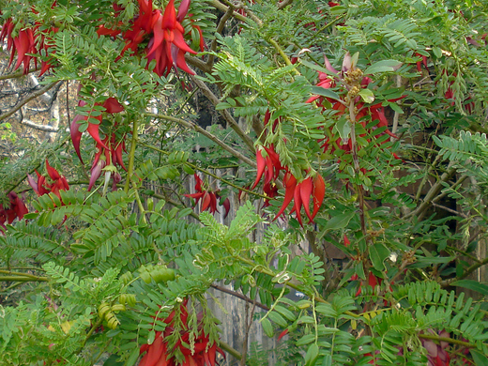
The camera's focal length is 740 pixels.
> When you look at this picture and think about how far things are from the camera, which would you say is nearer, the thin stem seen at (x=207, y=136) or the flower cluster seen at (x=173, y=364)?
The flower cluster.
